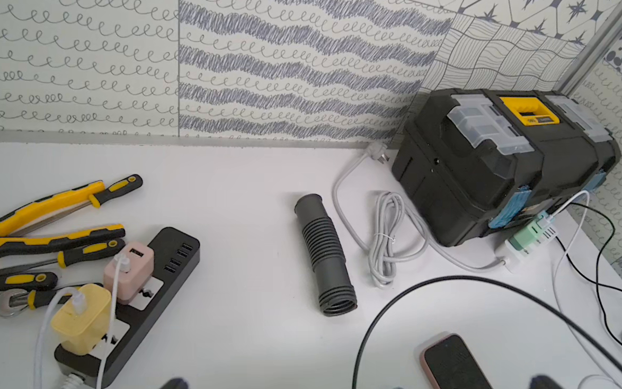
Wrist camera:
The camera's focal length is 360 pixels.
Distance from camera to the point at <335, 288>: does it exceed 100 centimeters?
No
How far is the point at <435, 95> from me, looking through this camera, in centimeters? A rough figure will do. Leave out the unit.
56
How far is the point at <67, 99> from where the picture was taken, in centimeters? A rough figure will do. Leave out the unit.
54
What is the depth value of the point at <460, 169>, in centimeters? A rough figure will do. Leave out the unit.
51
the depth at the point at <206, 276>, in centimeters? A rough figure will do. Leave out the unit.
46
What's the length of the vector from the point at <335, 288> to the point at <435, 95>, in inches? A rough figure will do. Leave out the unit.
13
